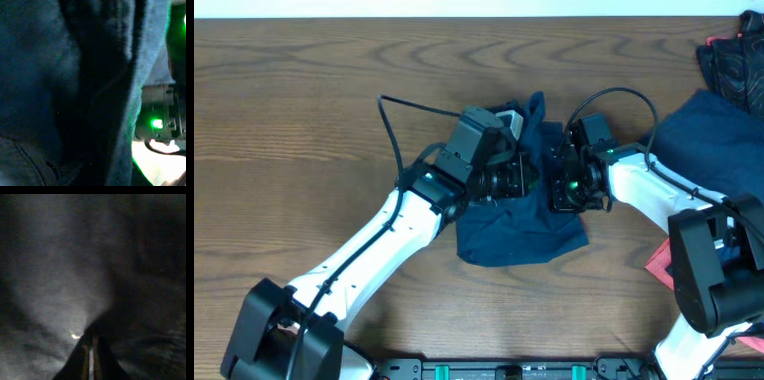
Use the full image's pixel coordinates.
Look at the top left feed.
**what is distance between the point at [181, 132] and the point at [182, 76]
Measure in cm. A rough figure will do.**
5 cm.

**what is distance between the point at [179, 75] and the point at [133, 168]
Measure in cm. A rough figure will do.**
8 cm.

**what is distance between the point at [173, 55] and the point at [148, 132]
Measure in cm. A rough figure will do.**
8 cm.

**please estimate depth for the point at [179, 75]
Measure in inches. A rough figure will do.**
4 in.

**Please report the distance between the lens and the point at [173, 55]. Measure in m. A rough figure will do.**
0.11 m.

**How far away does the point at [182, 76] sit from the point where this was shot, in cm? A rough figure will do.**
11 cm.

